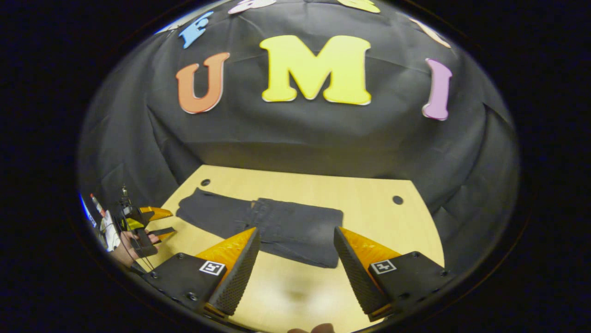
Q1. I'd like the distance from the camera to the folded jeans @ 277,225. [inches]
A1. 15.9 in

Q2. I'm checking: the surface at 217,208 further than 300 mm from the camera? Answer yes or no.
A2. yes

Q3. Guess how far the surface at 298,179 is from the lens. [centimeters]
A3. 65.9 cm

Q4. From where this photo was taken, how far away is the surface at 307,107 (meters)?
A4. 0.467 m

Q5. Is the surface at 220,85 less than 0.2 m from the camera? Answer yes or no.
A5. no

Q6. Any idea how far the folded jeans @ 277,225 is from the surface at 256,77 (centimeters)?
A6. 57.2 cm

